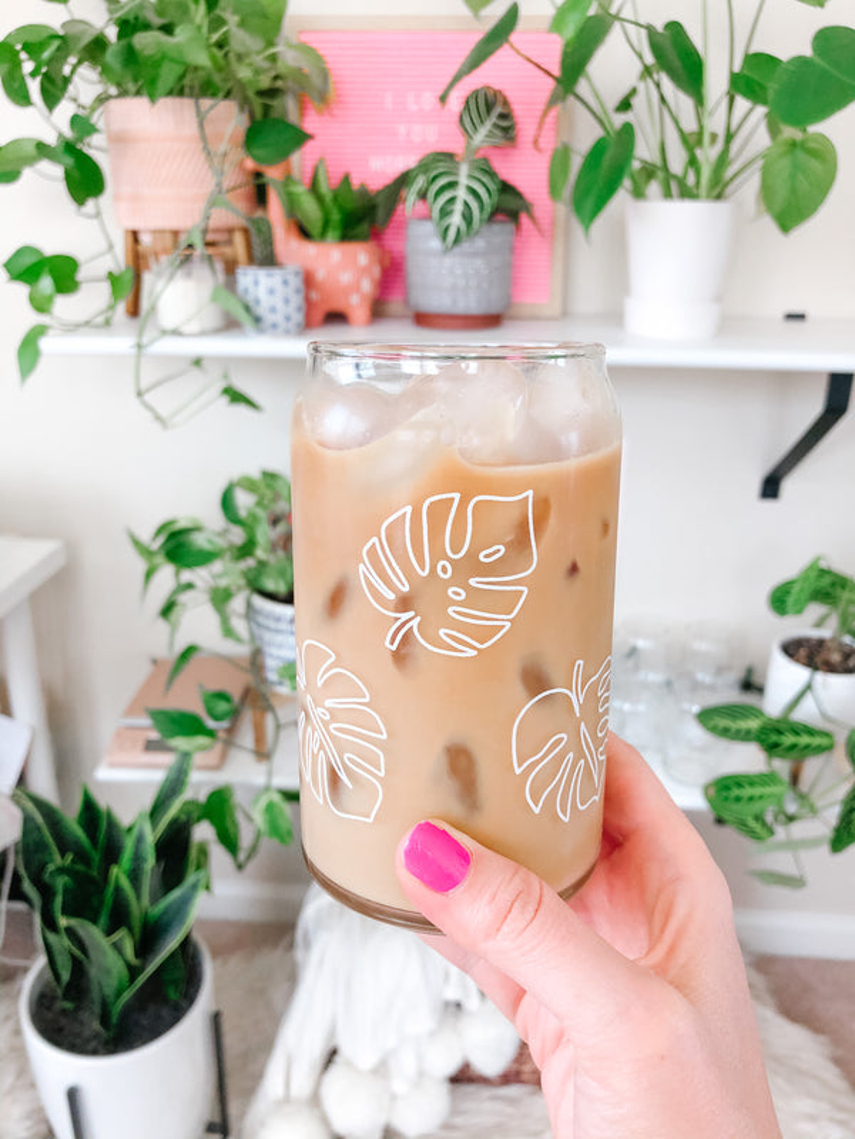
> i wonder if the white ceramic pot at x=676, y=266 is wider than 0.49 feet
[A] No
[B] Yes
A
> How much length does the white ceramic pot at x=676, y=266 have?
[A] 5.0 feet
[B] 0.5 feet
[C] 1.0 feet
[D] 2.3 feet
B
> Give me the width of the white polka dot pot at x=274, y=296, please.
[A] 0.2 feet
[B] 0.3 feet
A
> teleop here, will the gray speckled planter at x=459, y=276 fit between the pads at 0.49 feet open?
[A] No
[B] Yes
B
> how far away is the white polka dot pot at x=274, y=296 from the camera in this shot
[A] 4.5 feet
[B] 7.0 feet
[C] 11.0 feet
A
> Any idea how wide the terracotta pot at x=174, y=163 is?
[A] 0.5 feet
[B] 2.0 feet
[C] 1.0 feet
A
